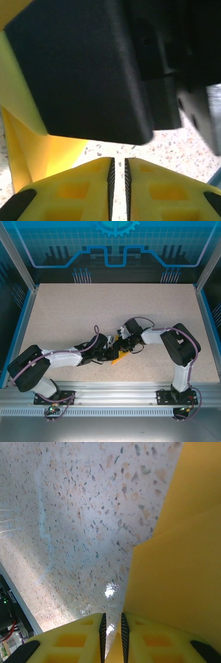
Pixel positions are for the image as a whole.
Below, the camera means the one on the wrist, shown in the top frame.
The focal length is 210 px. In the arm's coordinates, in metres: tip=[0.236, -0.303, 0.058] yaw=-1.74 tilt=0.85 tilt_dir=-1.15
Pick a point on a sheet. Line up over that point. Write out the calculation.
Sheet: pixel (39, 148)
Where the gripper would land: (67, 144)
Offset right in the image ≈ -0.018 m
Offset up in the image ≈ 0.002 m
Image right, in the arm's axes = (cos(yaw), sin(yaw)) = (cos(-1.74), sin(-1.74)) = (-0.168, -0.986)
Image up, in the arm's axes = (-sin(yaw), cos(yaw)) = (0.986, -0.168)
Move = offset right × image right + offset up × image up = -0.018 × (-0.168, -0.986) + 0.002 × (0.986, -0.168) = (0.005, 0.017) m
Goal = tip + move = (0.236, -0.303) + (0.005, 0.017) = (0.241, -0.286) m
Distance to move = √(0.005² + 0.017²) = 0.018 m
Lined up before the move (within 0.02 m)? 0.018 < 0.02, so yes
